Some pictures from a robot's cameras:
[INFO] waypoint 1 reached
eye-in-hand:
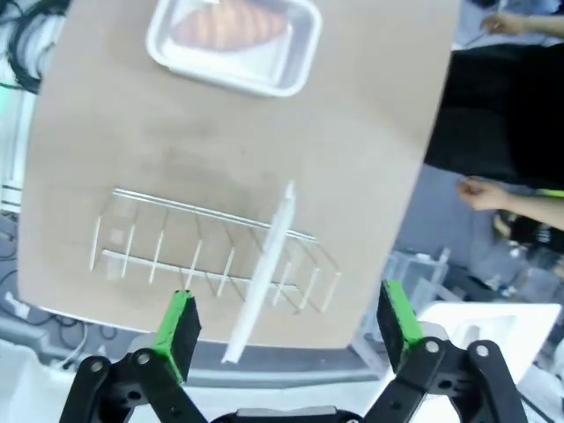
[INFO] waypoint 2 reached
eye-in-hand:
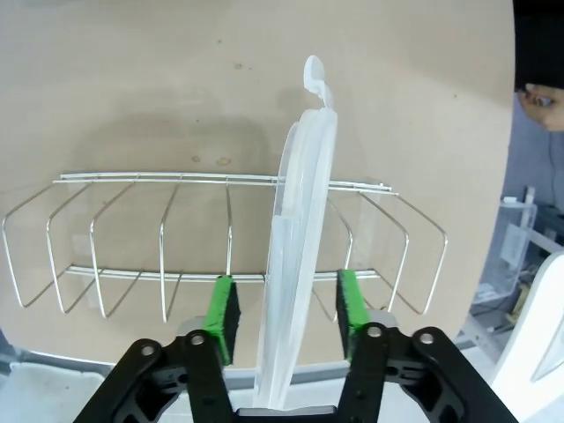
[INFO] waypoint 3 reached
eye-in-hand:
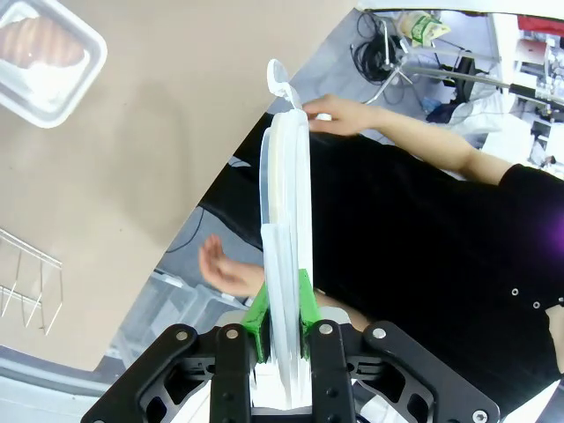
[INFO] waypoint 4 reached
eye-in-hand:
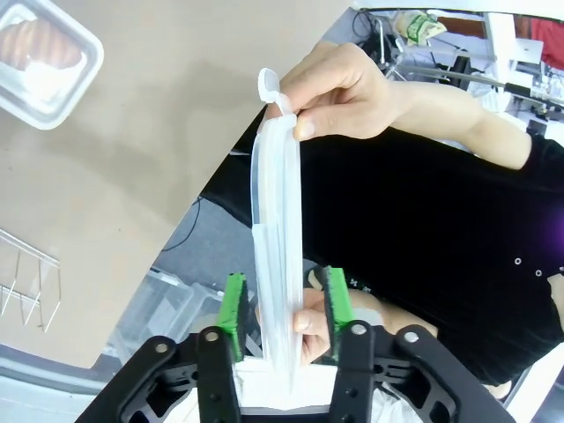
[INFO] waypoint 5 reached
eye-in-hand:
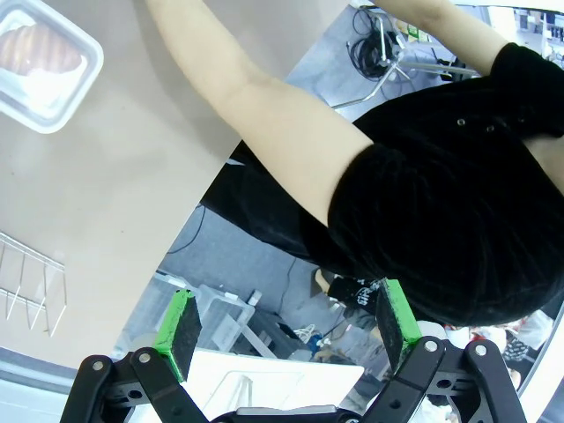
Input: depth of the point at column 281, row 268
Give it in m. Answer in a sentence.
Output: By my estimate, the point at column 281, row 268 is 2.181 m from the camera.
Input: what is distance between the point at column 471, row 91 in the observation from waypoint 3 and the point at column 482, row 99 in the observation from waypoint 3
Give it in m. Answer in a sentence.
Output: The point at column 471, row 91 in the observation from waypoint 3 and the point at column 482, row 99 in the observation from waypoint 3 sit about 0.147 m from each other.
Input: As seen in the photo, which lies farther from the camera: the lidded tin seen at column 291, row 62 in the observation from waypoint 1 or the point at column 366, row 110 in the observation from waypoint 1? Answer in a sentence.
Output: Of the lidded tin seen at column 291, row 62 in the observation from waypoint 1 and the point at column 366, row 110 in the observation from waypoint 1, the more distant from the viewpoint is the point at column 366, row 110 in the observation from waypoint 1.
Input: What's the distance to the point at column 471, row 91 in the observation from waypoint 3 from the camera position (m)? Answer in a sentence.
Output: In camera coordinates, the point at column 471, row 91 in the observation from waypoint 3 has a depth of 2.216 m.
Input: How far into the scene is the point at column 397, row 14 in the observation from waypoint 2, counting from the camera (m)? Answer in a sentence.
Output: Along the camera's viewing axis, the point at column 397, row 14 in the observation from waypoint 2 is 0.237 m out.
